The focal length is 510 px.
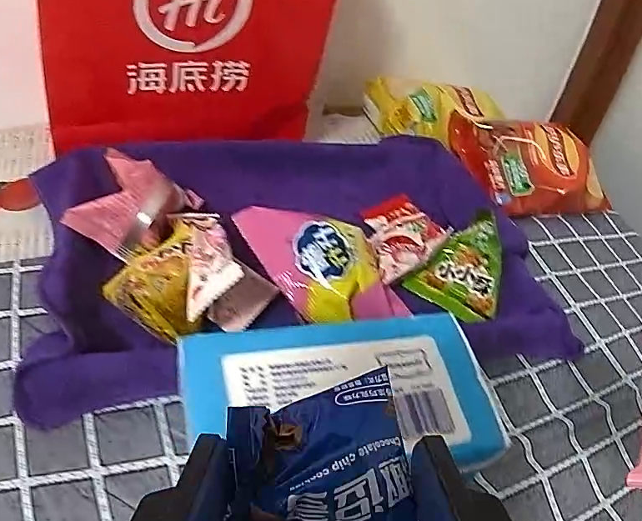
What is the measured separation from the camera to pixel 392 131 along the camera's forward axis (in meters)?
0.518

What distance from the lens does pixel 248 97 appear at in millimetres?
406

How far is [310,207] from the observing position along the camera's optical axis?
420mm

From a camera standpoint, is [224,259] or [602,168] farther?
[602,168]

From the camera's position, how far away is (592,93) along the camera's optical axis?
670 mm

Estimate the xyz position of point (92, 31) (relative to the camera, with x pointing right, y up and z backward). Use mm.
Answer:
(-163, 170, -319)

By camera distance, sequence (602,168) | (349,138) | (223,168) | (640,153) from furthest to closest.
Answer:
(602,168)
(640,153)
(349,138)
(223,168)

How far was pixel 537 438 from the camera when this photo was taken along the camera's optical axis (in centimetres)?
30.6

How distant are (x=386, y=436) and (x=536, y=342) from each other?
0.274m

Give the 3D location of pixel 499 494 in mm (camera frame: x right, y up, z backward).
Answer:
(107, -137, -269)

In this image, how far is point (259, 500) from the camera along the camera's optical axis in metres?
0.107

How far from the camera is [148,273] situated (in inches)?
10.95

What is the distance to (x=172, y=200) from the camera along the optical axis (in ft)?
1.103

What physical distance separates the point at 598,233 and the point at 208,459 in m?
0.531

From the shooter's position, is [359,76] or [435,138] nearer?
[435,138]

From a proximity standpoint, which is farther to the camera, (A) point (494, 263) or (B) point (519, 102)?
(B) point (519, 102)

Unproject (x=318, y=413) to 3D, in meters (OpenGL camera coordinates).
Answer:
(-0.001, -0.037, -0.119)

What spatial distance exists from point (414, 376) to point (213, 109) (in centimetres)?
27.4

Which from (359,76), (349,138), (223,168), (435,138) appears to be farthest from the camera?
(359,76)

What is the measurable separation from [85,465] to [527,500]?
0.850 feet

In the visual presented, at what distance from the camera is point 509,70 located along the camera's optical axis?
0.643 meters

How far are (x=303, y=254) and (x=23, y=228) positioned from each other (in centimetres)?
22.6

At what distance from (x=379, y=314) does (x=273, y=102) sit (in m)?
0.214
